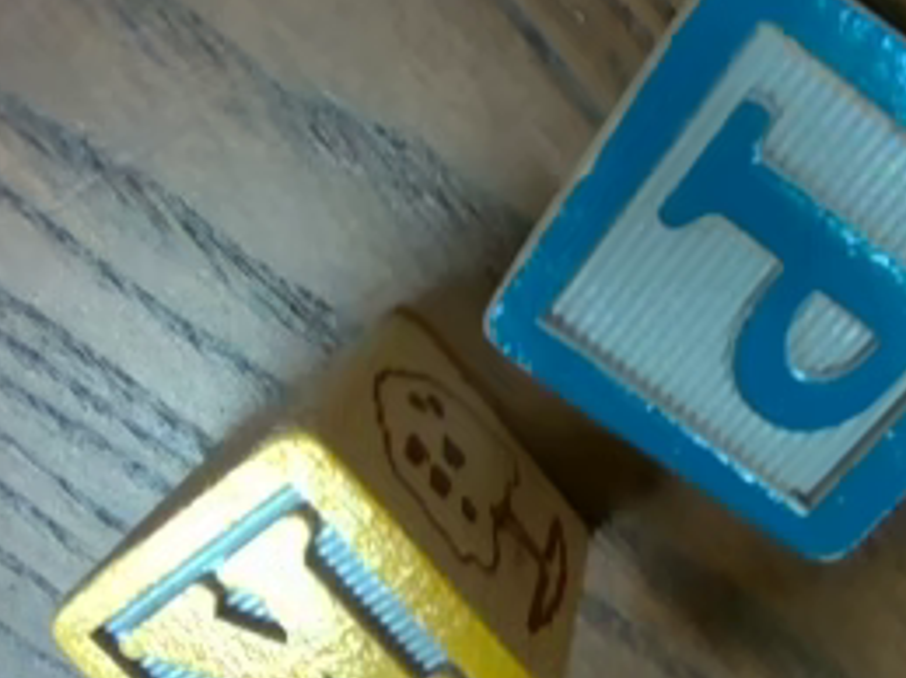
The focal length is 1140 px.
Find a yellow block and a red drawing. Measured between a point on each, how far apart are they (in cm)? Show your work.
Yellow block: at (323, 627), depth ~ 8.5 cm
Red drawing: at (456, 463), depth ~ 9.5 cm
Difference across the image ~ 1.5 cm
Depth difference = 9.5 - 8.5 = 1.0 cm
Distance = sqrt(difference across the image**2 + depth difference**2) = sqrt(1.5**2 + 1.0**2) = 1.8 cm
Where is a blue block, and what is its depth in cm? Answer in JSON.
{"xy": [820, 246], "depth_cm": 7.0}
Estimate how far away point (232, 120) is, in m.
0.101
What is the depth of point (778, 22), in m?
0.065
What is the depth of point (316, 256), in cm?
10.5
